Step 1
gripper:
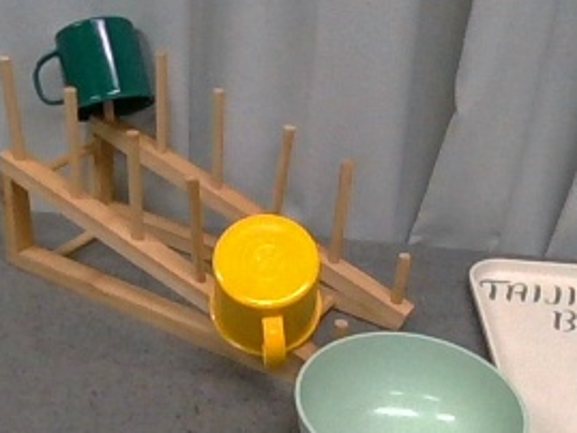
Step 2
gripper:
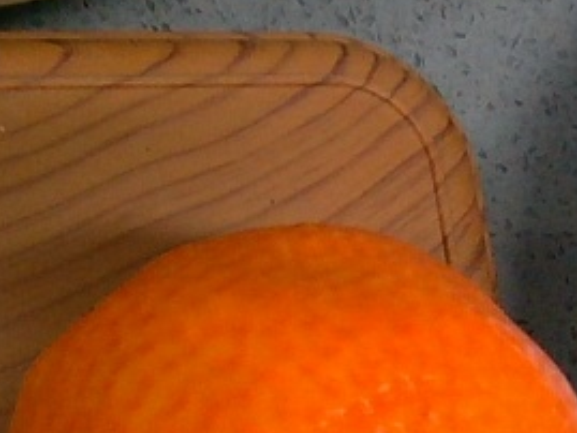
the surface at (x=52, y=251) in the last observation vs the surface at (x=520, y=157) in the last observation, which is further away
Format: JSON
{"value": "surface at (x=520, y=157) in the last observation"}

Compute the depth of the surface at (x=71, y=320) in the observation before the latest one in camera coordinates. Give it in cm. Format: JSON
{"value_cm": 64.9}

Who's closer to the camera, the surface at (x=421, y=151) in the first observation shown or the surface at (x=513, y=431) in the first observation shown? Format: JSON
{"value": "surface at (x=513, y=431) in the first observation shown"}

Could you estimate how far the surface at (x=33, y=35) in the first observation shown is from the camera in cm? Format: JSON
{"value_cm": 73.6}

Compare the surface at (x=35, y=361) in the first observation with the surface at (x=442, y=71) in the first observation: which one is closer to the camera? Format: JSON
{"value": "surface at (x=35, y=361) in the first observation"}

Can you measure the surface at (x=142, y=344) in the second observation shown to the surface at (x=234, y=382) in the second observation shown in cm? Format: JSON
{"value_cm": 1.1}

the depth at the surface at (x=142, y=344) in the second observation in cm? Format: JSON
{"value_cm": 8.3}

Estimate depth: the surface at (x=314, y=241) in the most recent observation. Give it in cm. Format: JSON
{"value_cm": 9.4}

